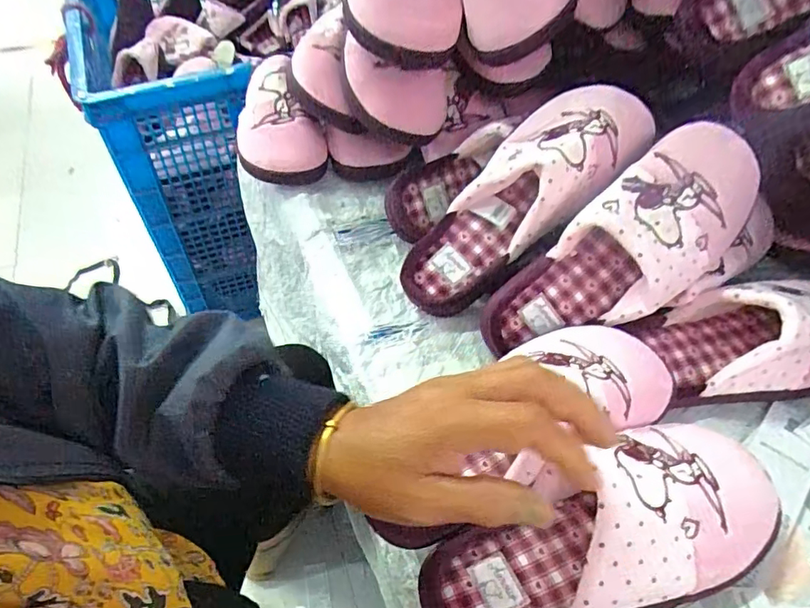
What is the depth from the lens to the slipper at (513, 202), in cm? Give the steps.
Edge pixels: (407, 296), (632, 93)
Physical size parallel to the image plane ≈ 26.3 cm
Size in the image = √((632 - 407)² + (296 - 93)²) = 303 px
Focal length ≈ 520 px
Depth = focal length × physical size / size in the image = 520 × 26.3 / 303 = 45.1 cm
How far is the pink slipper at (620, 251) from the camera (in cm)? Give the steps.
Edge pixels: (499, 355), (735, 131)
Physical size parallel to the image plane ≈ 25.6 cm
Size in the image = √((735 - 499)² + (355 - 131)²) = 325 px
Depth = focal length × physical size / size in the image = 520 × 25.6 / 325 = 41.0 cm
